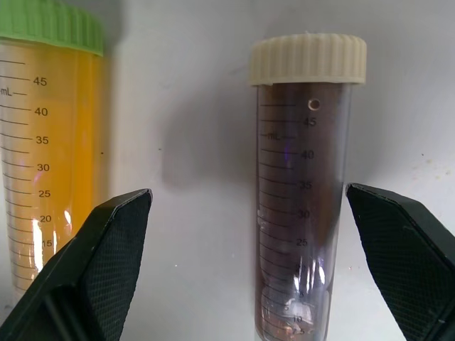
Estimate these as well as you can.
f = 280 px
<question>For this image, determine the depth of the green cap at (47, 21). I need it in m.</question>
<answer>0.082 m</answer>
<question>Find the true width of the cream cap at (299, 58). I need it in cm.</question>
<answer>1.3 cm</answer>
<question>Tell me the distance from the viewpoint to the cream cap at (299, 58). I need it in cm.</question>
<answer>7.4 cm</answer>
